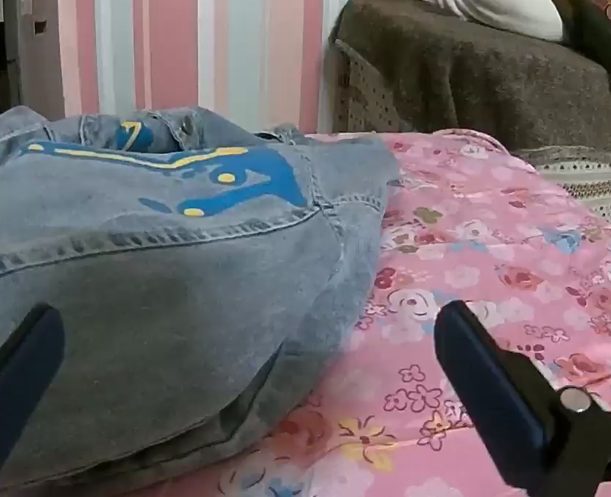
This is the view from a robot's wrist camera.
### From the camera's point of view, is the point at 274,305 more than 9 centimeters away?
Yes.

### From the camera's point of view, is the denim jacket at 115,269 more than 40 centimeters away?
No.

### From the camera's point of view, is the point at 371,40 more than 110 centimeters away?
No.

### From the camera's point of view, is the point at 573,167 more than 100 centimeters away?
No.

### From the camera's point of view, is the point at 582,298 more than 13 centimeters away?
Yes.

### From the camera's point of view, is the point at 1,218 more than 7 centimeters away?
Yes.

